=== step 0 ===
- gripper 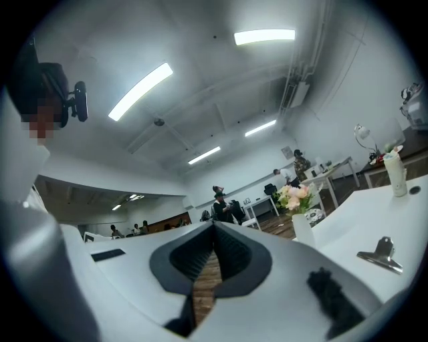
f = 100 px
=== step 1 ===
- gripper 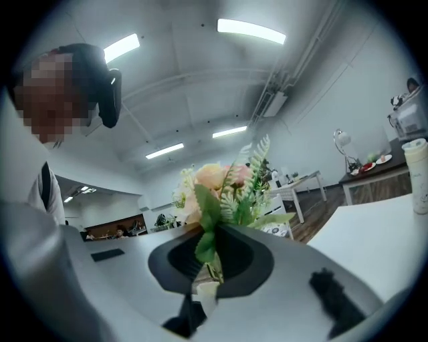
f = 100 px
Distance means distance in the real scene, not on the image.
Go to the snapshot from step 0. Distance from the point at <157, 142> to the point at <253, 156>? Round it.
About 12ft.

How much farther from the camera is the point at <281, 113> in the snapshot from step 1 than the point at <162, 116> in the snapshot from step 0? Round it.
2ft.

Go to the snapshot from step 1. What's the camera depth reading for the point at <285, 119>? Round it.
About 9ft.

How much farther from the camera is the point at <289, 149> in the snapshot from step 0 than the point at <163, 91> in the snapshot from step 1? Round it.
7ft.

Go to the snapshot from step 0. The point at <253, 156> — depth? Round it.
About 14ft.

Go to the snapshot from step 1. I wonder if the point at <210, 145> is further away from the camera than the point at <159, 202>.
Yep.

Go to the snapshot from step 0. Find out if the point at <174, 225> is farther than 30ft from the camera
Nope.

